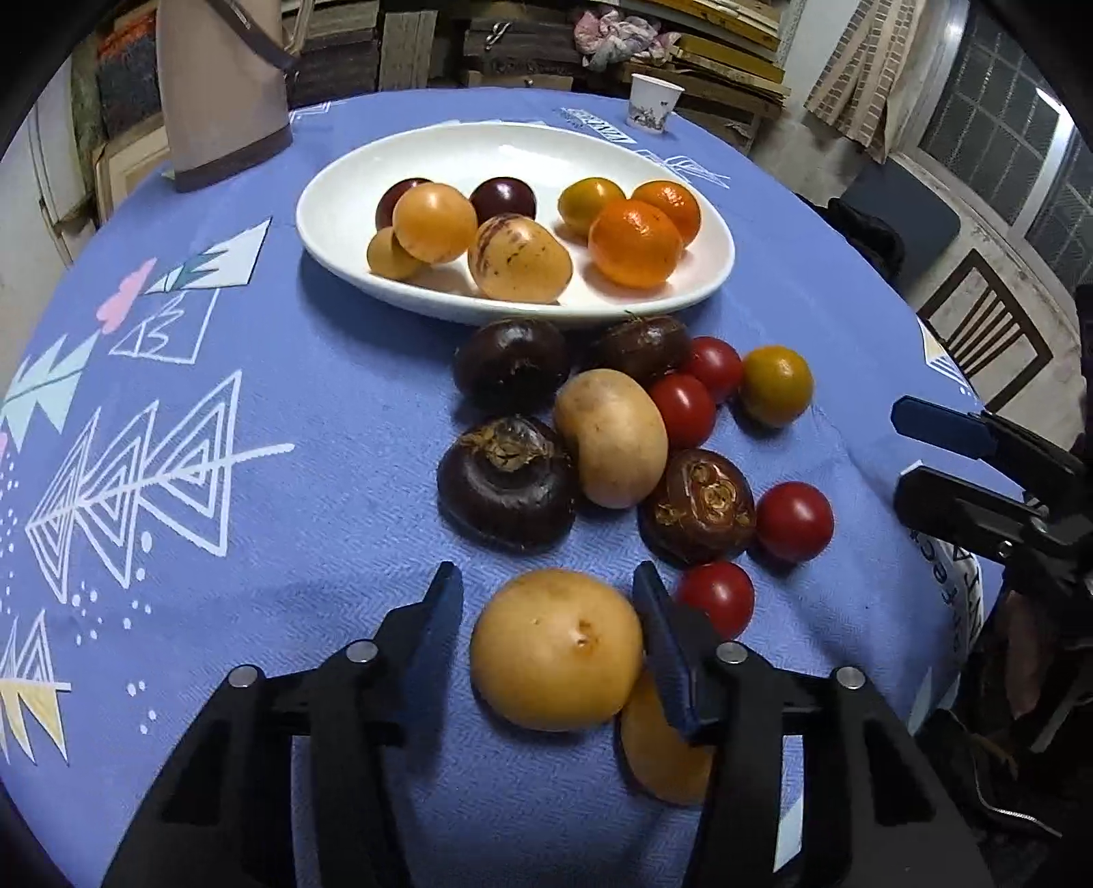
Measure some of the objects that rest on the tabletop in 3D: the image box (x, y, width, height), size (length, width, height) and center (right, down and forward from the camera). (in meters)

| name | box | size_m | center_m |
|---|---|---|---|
| dark brown water chestnut | [437, 415, 142, 137] | [0.041, 0.040, 0.021] | [-0.013, 0.014, 0.133] |
| red cherry tomato | [756, 482, 78, 82] | [0.030, 0.025, 0.026] | [0.090, 0.031, 0.137] |

